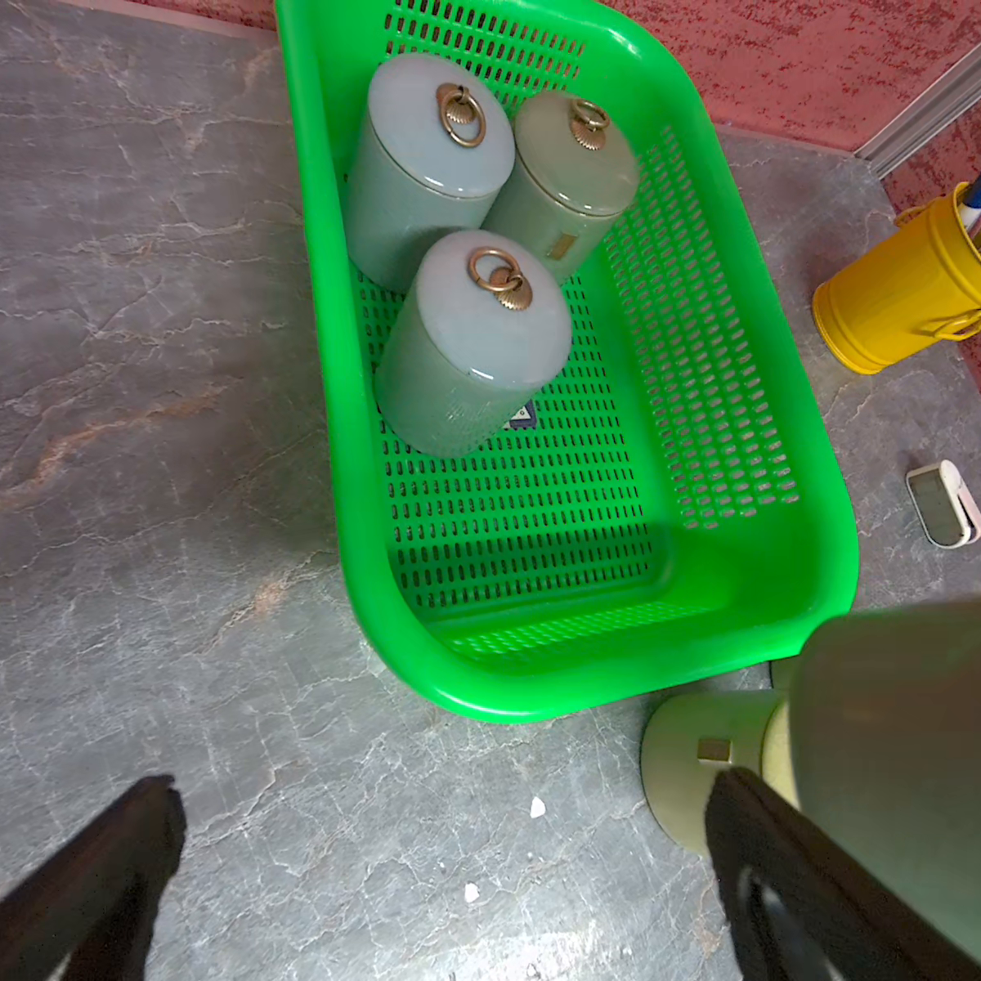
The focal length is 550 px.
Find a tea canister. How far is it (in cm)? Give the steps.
Pixel: (436, 148)
Edge pixels: (355, 160), (497, 193)
Size in pixels = √((497 − 355)² + (193 − 160)²) = 146 px
True size ≈ 7.4 cm
Depth = focal length × true size ÷ size in pixels = 550 × 7.4 ÷ 146 = 27.9 cm
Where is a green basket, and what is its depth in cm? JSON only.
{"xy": [627, 553], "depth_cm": 34.6}
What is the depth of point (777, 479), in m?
0.305
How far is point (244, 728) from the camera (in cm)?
24.7
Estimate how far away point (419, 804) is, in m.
0.263
